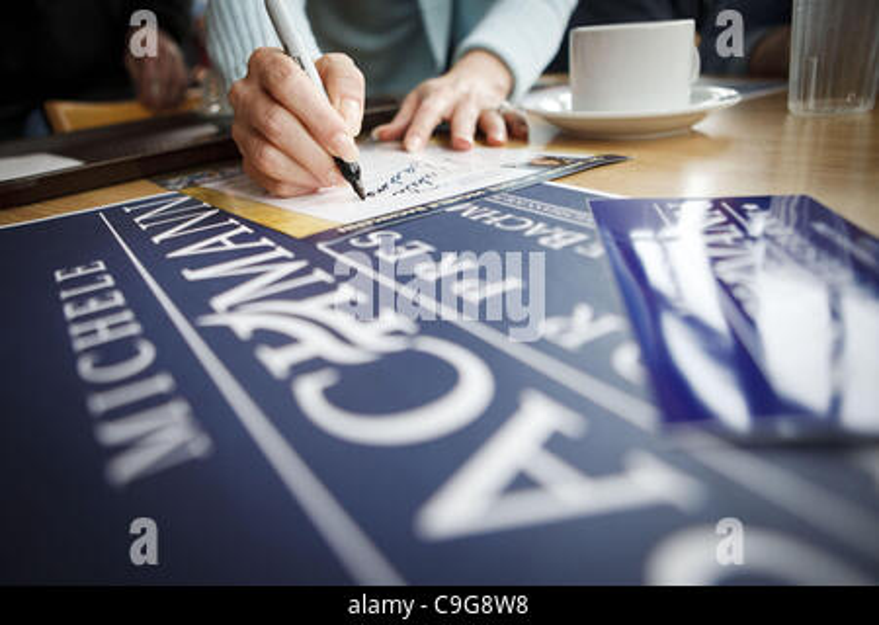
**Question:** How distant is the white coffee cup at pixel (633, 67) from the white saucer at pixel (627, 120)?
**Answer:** Around 4.4 cm.

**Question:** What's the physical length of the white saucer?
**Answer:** Around 15.0 cm.

